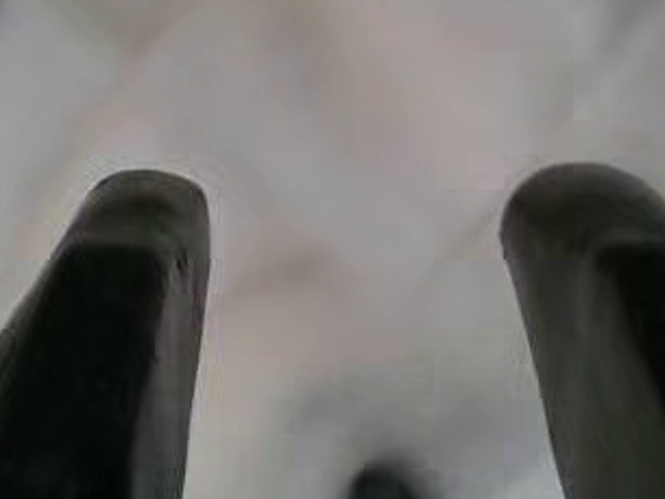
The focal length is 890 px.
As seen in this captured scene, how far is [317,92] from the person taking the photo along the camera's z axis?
628 millimetres

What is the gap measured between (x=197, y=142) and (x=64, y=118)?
10.0cm

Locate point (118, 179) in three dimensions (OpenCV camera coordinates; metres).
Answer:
(-0.024, -0.008, 0.096)

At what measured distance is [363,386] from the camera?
625 mm

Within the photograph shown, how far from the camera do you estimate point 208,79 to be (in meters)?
0.629

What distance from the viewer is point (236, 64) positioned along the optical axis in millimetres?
630

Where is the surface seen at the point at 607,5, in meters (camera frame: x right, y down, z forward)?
(0.202, -0.180, 0.643)

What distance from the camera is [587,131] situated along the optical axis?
24.84 inches

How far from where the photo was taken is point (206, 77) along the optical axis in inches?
24.77

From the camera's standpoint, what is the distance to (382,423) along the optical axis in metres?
0.625

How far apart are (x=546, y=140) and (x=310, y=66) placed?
0.176 meters

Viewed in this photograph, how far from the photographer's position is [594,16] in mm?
640

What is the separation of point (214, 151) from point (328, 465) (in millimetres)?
231

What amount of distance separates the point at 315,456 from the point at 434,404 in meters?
0.090

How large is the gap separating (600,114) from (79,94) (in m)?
0.376

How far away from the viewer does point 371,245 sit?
62.8 centimetres

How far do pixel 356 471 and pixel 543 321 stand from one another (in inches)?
21.64

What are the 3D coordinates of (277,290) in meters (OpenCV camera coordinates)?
(-0.039, 0.028, 0.625)
